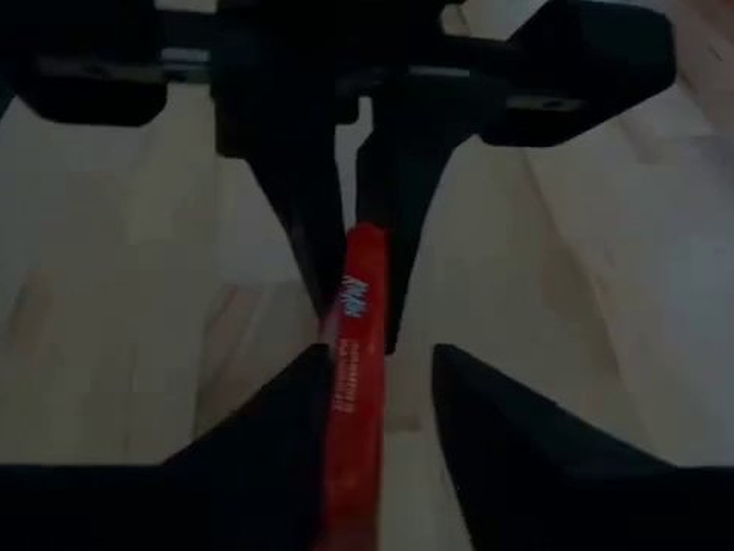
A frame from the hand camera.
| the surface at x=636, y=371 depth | 22.3cm |
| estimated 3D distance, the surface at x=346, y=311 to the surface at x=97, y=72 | 9.7cm |
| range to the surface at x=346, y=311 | 11.1cm |
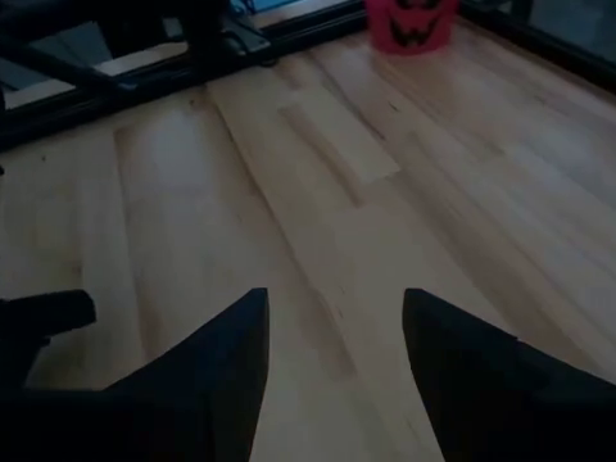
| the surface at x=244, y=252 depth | 36.9cm |
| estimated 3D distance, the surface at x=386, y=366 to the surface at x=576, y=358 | 12.1cm |
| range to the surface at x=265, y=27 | 63.4cm |
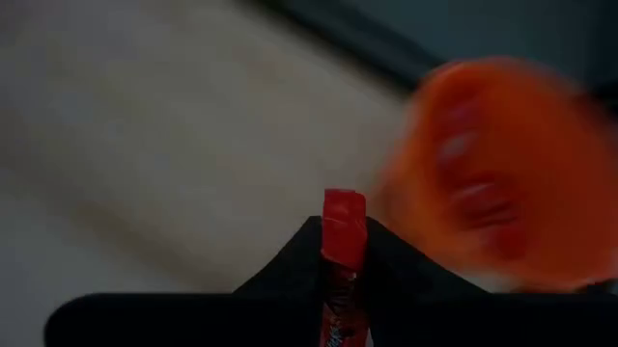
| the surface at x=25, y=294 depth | 21.5cm |
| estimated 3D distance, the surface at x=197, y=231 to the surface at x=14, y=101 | 19.0cm |
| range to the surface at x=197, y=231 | 24.6cm |
